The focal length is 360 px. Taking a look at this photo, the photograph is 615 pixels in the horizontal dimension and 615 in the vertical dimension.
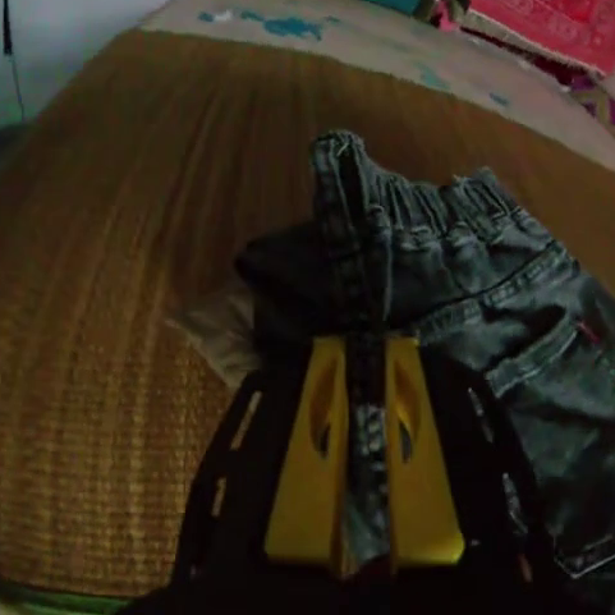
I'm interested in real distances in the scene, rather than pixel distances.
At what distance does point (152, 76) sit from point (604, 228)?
48.18 inches

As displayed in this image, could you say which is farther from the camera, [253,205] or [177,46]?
[177,46]

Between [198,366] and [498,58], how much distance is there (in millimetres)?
2410

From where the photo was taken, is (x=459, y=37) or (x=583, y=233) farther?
(x=459, y=37)

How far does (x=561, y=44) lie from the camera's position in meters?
1.59

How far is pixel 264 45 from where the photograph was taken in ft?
3.06

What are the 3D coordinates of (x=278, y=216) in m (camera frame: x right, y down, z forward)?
(-0.044, -0.128, 0.513)

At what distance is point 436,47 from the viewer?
55.93 inches

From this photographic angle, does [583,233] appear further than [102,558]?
Yes

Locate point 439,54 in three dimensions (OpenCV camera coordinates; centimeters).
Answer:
(53.4, -115.1, 134.4)

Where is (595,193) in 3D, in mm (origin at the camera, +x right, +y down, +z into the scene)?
(916, -399, 915)

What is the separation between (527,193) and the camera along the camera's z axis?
0.75 m

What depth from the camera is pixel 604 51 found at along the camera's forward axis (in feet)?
4.96

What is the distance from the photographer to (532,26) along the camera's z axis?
157.0cm

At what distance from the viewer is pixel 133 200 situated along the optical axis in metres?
0.48

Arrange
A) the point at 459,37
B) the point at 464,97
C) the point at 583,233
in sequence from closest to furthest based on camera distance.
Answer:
the point at 583,233, the point at 464,97, the point at 459,37

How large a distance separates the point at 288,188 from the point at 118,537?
19.50 inches

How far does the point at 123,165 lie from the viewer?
0.52 meters

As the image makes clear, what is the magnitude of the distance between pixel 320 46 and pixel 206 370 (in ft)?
3.71

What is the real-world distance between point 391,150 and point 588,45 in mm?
2261

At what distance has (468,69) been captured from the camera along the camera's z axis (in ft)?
4.34

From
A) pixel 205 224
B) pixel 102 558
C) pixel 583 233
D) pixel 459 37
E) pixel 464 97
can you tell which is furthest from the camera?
pixel 459 37

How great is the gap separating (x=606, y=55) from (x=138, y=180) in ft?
9.20
